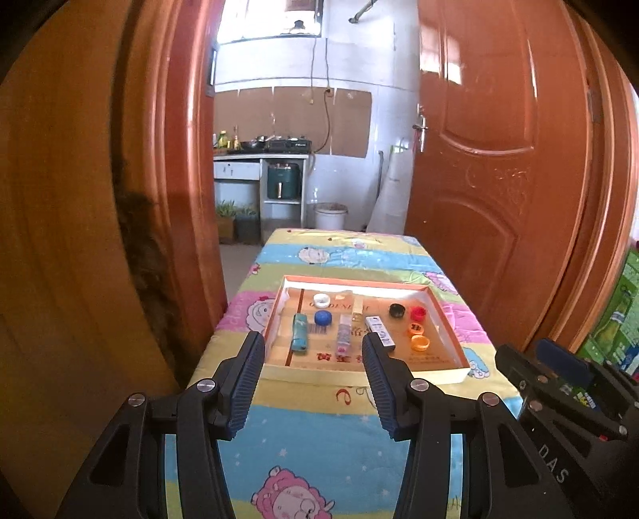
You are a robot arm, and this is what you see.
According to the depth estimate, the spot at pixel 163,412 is 63 mm from the camera.
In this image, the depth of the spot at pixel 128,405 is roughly 57 mm.
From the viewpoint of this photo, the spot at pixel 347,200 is 2231 mm away.
